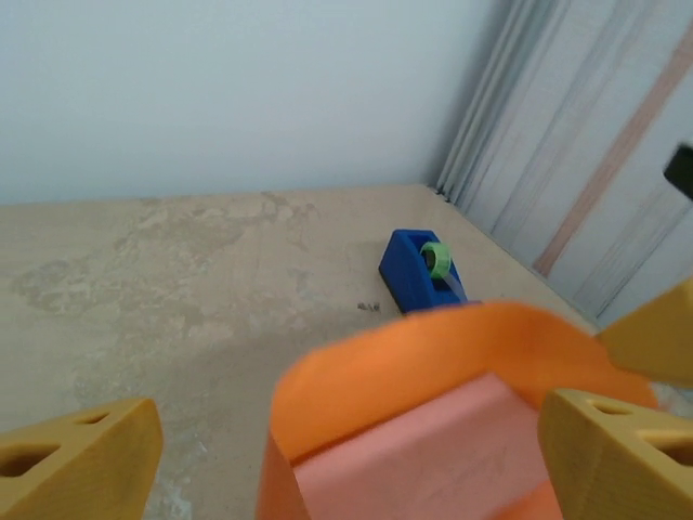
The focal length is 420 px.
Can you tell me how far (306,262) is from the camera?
0.54 metres

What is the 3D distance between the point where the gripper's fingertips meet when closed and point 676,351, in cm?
11.4

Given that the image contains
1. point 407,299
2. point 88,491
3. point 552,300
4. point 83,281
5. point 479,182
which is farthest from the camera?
point 479,182

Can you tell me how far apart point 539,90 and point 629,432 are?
0.77m

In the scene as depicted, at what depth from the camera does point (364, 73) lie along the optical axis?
682mm

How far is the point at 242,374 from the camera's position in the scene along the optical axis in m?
0.38

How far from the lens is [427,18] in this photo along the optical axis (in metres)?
0.68

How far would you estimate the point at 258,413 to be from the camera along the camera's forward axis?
1.167 feet

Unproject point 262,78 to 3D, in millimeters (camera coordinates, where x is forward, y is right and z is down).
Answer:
(599, -113, -254)

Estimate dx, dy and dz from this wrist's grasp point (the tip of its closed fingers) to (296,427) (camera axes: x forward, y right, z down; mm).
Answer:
(72, -19, 33)

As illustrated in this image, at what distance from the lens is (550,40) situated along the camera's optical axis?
2.234 ft

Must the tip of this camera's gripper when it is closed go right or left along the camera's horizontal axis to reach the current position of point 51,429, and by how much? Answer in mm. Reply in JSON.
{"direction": "left", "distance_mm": 54}

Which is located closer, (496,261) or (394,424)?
(394,424)

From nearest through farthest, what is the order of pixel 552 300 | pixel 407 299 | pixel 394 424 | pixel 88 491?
pixel 88 491 → pixel 394 424 → pixel 407 299 → pixel 552 300

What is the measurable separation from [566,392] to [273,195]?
598 millimetres

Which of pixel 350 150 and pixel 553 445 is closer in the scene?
pixel 553 445

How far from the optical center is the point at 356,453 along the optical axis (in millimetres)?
184

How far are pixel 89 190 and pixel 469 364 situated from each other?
21.83 inches

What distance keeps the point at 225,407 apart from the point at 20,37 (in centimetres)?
43.9

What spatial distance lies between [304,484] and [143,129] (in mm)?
531

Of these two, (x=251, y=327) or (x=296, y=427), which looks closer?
(x=296, y=427)

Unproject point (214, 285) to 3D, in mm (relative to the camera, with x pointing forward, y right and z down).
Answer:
(463, -140, 31)

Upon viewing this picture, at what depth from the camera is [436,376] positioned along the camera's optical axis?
0.22 m

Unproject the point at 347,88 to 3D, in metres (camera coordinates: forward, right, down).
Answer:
(0.682, 0.008, -0.273)

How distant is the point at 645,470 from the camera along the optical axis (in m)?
0.06

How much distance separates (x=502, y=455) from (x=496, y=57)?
73.8cm

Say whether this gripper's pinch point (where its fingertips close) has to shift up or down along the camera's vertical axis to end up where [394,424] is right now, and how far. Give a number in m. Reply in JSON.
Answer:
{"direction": "down", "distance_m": 0.045}
